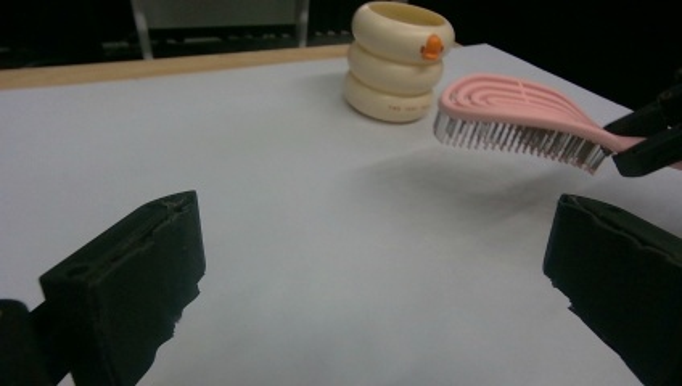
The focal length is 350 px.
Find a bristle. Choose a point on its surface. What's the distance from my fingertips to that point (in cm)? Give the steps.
Where the fingertips would meet: pixel (372, 200), depth ≈ 11.2 cm
Bristle: pixel (565, 148), depth ≈ 23.2 cm
Ahead = object depth − fingertip depth = 23.2 − 11.2 = 12.0 cm
Right of the fingertips ≈ 14.0 cm
Down from the fingertips ≈ -3.2 cm
Distance = √(ahead² + right² + down²) = √(12.0² + 14.0² + (-3.2)²) = 18.7 cm
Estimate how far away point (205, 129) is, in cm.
31.7
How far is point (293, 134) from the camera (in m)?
0.333
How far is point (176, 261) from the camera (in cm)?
7.6
